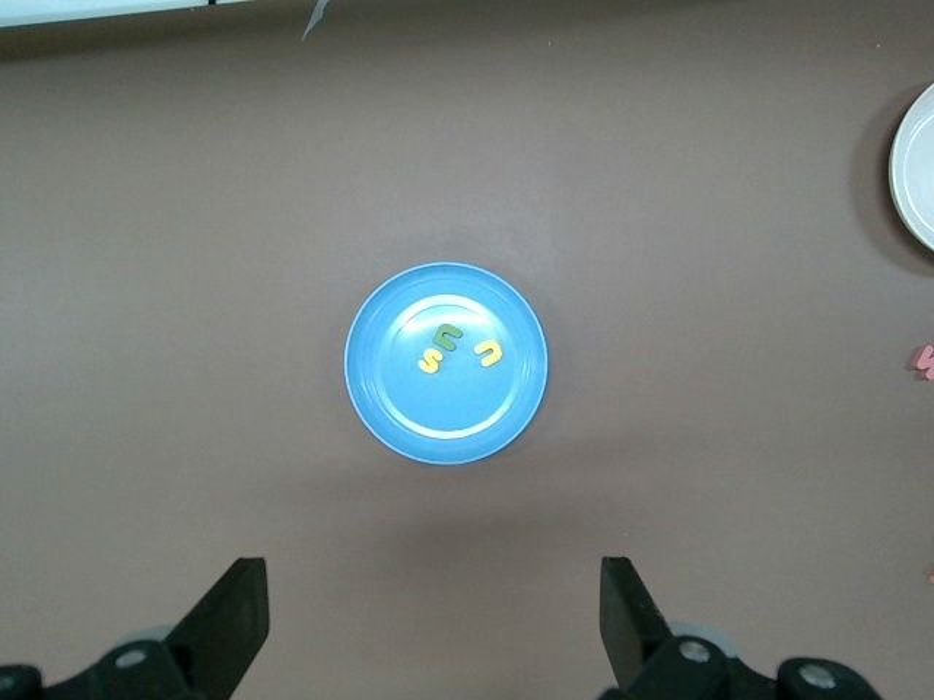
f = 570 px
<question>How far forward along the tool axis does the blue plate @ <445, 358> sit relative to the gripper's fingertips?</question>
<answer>40.6 cm</answer>
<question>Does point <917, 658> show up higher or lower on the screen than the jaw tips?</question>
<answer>lower</answer>
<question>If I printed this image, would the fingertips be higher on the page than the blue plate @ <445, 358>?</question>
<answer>no</answer>
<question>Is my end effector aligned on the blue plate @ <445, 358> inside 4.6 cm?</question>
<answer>yes</answer>
